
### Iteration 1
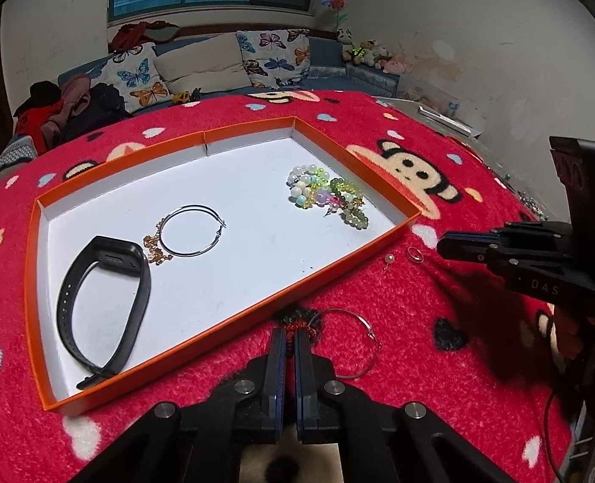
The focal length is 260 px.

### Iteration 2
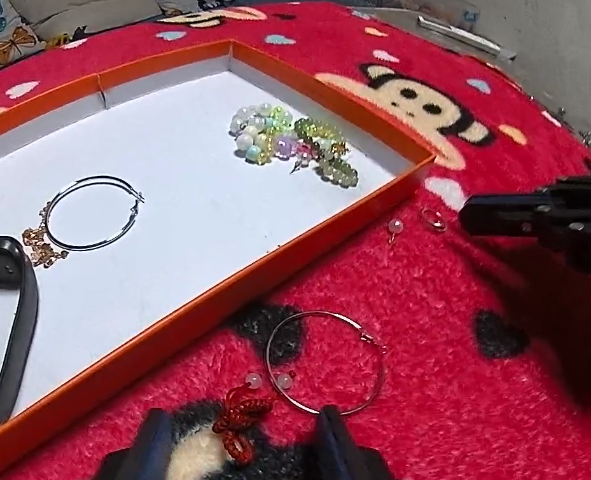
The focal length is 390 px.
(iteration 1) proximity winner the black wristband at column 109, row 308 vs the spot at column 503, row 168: the black wristband at column 109, row 308
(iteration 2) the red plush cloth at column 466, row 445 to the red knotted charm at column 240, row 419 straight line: 0.093 metres
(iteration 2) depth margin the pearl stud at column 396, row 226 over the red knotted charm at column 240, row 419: 0.086 metres
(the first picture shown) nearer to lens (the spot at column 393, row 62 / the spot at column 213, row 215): the spot at column 213, row 215
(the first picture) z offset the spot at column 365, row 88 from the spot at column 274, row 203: 1.615 metres
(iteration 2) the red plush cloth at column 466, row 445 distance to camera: 0.132 metres
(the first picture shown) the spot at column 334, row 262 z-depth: 0.154 metres
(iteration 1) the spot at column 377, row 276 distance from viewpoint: 0.195 metres
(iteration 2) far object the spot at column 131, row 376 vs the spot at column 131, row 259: the spot at column 131, row 259
